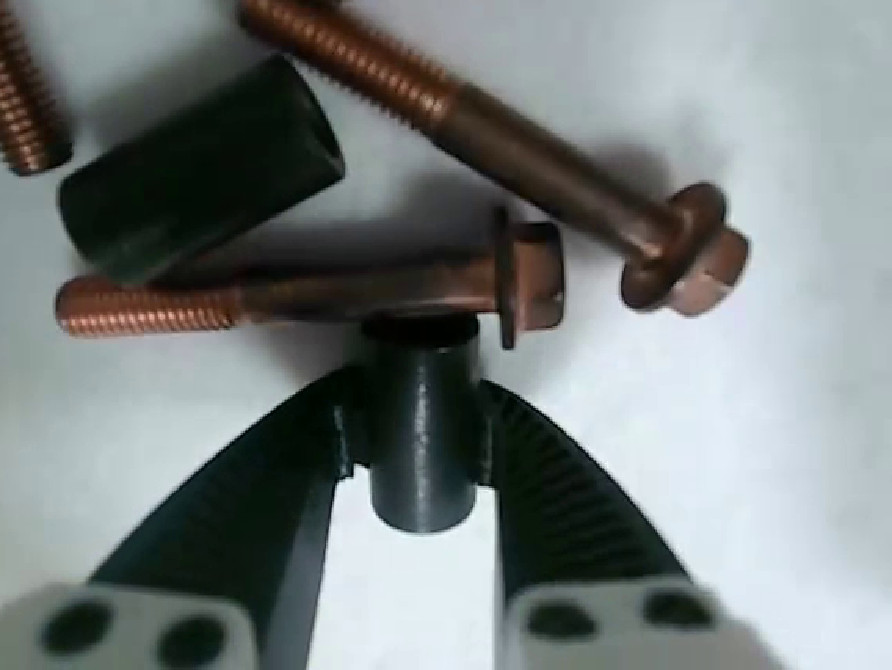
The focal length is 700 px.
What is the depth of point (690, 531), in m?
0.130
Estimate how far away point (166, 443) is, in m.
0.120
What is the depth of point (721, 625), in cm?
7.5
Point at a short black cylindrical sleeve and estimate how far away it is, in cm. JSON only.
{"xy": [424, 443], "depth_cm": 10.4}
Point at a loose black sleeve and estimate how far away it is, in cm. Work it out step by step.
Location: (203, 170)
Endpoints: (76, 247), (322, 109)
Size in pixels = sqrt((322 - 76)^2 + (247 - 109)^2) = 282 px
Actual size: about 3.6 cm
Distance from the camera = focal length * actual size / size in pixels = 700 * 3.6 / 282 = 8.9 cm
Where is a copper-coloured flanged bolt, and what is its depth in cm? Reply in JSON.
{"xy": [328, 292], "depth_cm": 10.3}
